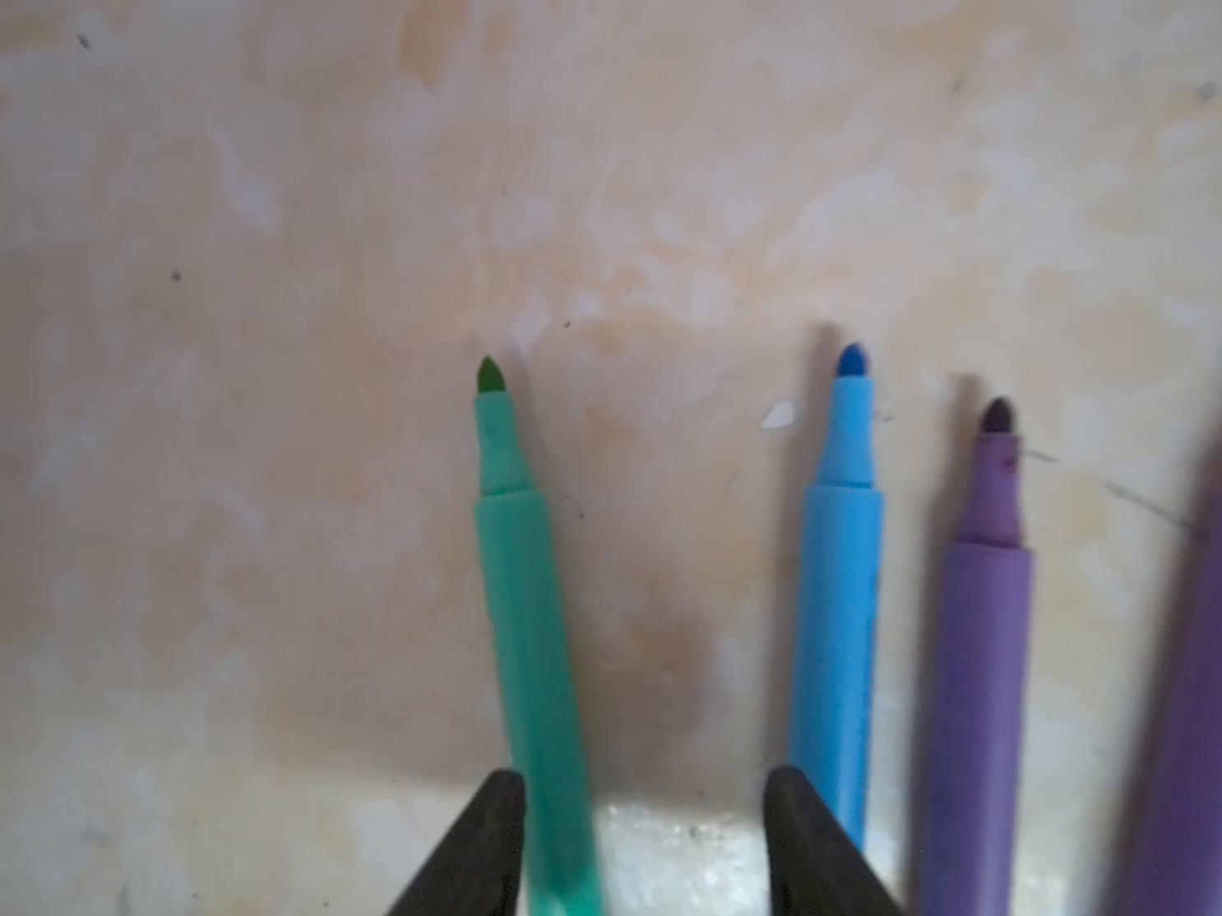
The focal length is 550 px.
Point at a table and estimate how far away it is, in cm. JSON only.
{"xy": [185, 343], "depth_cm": 12.8}
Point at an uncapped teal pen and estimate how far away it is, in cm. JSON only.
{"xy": [526, 649], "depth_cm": 11.0}
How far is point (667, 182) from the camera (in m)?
0.117
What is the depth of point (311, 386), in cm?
12.5
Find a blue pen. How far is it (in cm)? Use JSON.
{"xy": [836, 615], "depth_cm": 10.3}
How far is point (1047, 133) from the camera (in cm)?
11.0
